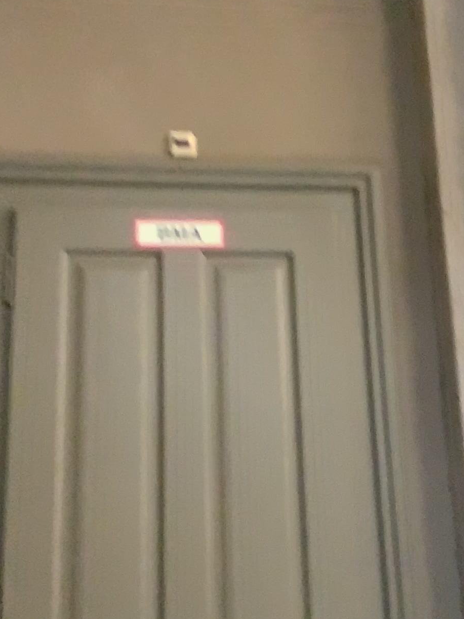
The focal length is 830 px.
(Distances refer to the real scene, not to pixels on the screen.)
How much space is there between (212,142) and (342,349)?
0.88m

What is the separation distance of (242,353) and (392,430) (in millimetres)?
535

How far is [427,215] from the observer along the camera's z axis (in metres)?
2.82

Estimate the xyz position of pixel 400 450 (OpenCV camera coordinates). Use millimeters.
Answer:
(534, 445, 2581)

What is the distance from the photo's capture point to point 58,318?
8.51 ft

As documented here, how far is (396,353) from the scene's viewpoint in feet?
8.85

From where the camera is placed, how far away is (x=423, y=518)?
8.47ft

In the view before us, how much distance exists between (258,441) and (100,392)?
51 cm

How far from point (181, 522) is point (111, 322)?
25.7 inches

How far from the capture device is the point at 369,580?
97.2 inches

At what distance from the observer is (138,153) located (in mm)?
2869

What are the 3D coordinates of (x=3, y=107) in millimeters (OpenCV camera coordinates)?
(-777, -690, 2905)

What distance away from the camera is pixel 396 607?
2.45 metres

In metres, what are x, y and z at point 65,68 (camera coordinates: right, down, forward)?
(-0.58, -0.84, 2.96)

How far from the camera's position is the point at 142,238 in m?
2.69

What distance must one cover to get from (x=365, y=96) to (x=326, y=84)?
0.49 feet

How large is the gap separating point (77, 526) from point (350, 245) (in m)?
1.23

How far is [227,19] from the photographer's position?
3076 mm
